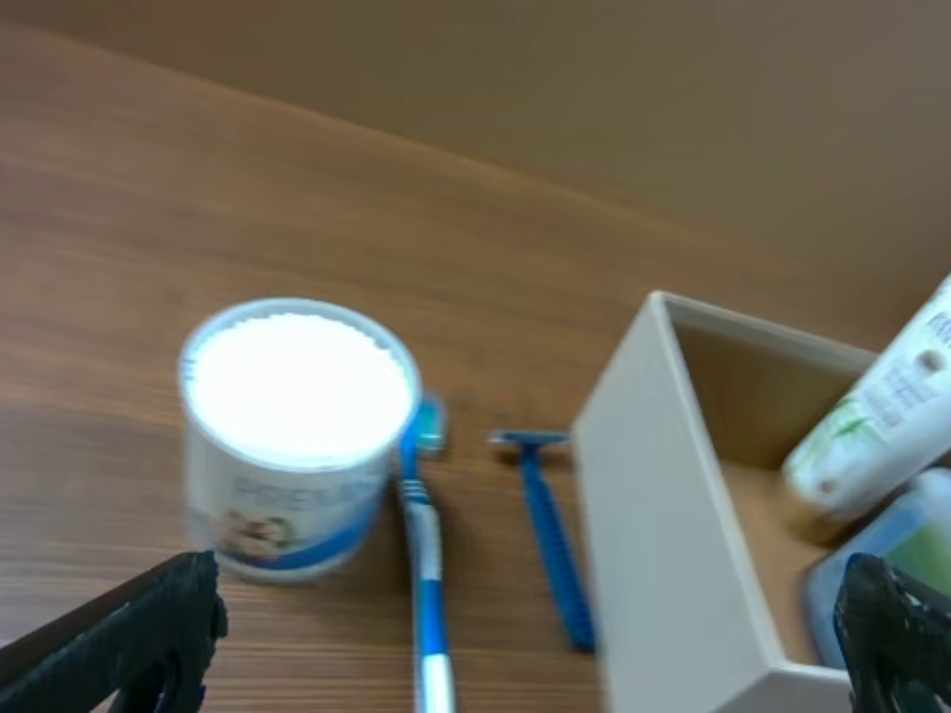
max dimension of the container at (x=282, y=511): 4 in
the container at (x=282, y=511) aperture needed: 3 in
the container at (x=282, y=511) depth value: 9 in
